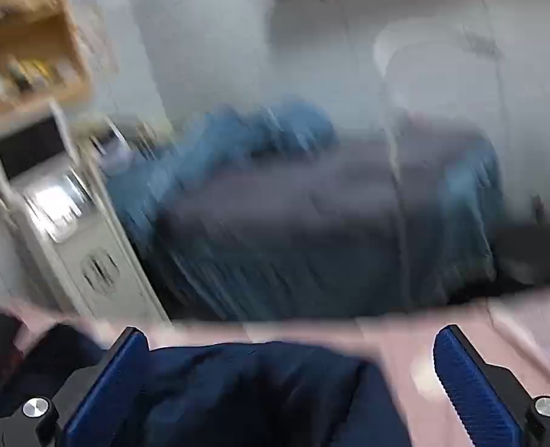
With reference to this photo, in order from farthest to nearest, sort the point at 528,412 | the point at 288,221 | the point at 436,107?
the point at 436,107 → the point at 288,221 → the point at 528,412

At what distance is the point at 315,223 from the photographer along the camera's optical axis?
3.058ft

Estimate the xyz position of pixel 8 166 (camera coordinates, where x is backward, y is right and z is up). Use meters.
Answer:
(-1.172, -1.037, 0.221)

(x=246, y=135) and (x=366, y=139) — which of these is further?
(x=246, y=135)

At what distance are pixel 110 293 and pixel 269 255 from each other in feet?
2.209

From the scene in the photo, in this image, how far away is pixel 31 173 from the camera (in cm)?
124.9

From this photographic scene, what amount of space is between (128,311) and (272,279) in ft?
2.073

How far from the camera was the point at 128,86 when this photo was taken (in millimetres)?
2444

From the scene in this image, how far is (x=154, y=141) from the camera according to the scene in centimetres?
249.8

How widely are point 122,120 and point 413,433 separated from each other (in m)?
2.579

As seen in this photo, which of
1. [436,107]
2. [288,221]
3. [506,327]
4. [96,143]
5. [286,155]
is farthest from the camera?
[96,143]

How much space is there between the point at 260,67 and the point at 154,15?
1107mm

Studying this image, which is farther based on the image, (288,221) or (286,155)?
(286,155)

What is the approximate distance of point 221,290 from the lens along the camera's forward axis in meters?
1.557

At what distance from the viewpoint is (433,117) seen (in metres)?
1.299

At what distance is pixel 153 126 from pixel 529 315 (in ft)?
8.584

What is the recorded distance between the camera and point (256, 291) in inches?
53.12

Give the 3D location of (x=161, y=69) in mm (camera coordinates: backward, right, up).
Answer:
(-2465, -828, 1112)

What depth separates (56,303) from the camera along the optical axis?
1.315 metres

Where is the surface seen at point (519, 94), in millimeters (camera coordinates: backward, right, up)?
(-1007, 816, 438)

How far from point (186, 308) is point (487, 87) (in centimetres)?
177.2

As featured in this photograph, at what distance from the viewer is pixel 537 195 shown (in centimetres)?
111.8

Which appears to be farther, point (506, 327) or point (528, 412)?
point (506, 327)
